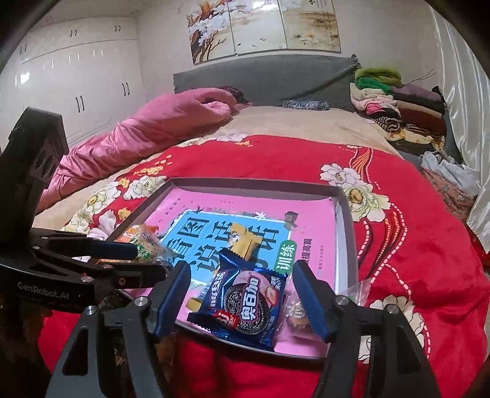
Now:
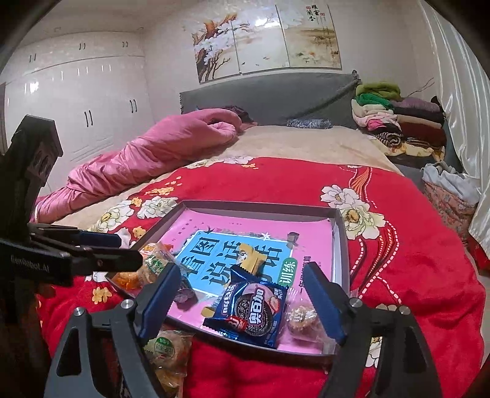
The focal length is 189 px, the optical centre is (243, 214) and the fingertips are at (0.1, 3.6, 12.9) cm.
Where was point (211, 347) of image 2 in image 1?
[199, 345]
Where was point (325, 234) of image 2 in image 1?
[327, 215]
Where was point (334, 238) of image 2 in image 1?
[336, 220]
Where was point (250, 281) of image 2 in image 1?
[242, 268]
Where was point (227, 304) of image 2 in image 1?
[215, 296]
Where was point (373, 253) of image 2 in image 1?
[380, 237]
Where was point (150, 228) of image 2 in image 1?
[135, 208]
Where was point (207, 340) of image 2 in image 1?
[194, 337]
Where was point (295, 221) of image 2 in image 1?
[293, 199]
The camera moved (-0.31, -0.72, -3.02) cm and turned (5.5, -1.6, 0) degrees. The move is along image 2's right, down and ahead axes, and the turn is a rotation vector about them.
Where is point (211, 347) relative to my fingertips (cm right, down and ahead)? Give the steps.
Match in image 1: (199, 345)
Lens distortion: too large to triangulate
Depth by eye ≈ 14.7 cm
Right of the camera ≈ -3.0 cm
Down from the camera ≈ 12.9 cm
From the fingertips = (right, down, depth) − fingertips = (-3.0, 12.9, 14.7) − (0.1, 3.6, 12.9) = (-3.1, 9.3, 1.8) cm
Between the fingers? no
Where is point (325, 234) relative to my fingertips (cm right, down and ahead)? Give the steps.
Match in image 1: (327, 215)
Lens distortion: small
With the camera's turn undone = (327, 215) rotated by (-5.5, 1.6, 0) degrees = (334, 233)
Parallax in x = 334 − 325 = 9 px, too small to triangulate
Depth by eye ≈ 26.1 cm
Right of the camera ≈ 12.3 cm
Down from the camera ≈ 3.1 cm
From the fingertips = (right, down, depth) − fingertips = (12.3, 3.1, 26.1) − (0.1, 3.6, 12.9) = (12.2, -0.5, 13.2) cm
Between the fingers? no
